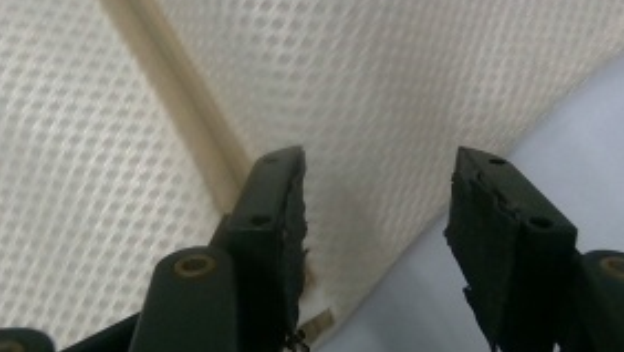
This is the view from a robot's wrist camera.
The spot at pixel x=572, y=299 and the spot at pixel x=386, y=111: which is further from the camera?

spot at pixel x=386, y=111

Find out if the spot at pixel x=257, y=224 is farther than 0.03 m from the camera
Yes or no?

yes

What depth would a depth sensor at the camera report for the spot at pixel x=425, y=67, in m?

0.148

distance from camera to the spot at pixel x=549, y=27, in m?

0.155

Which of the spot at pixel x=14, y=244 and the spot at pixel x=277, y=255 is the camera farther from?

spot at pixel x=14, y=244

